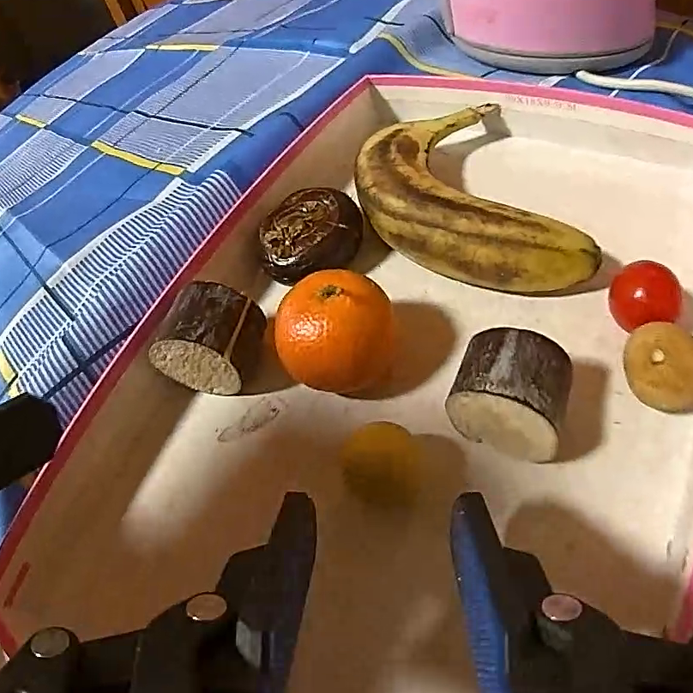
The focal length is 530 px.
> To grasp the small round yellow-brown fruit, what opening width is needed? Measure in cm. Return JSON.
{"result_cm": 2.2}
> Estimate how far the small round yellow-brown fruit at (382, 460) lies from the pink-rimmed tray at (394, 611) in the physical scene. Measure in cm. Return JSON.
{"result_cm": 4.2}
